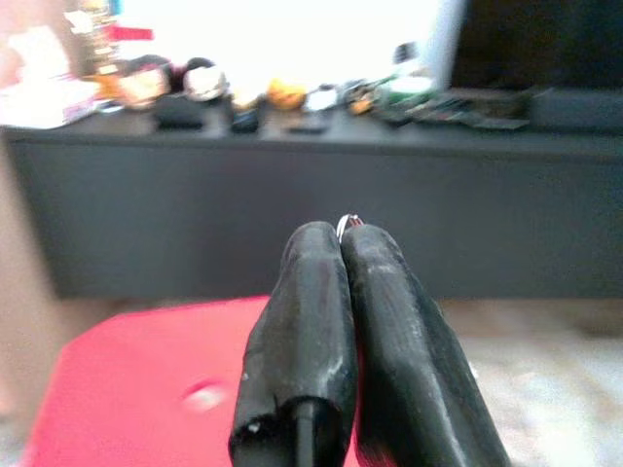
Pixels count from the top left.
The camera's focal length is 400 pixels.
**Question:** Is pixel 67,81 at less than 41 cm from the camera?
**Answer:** Nope.

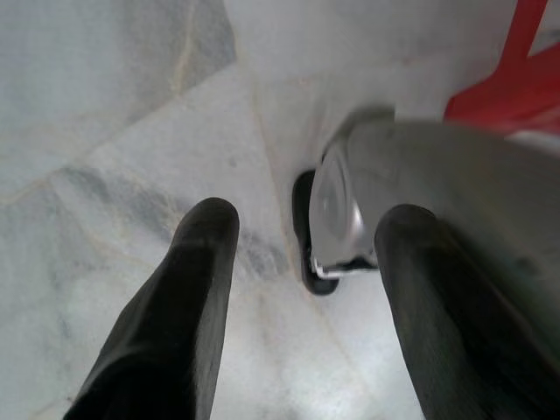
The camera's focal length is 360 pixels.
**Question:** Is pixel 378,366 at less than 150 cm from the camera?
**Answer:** Yep.

